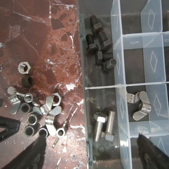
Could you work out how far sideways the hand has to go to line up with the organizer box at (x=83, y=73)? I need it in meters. Left 0.010 m.
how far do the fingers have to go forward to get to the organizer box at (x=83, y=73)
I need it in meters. 0.084 m.
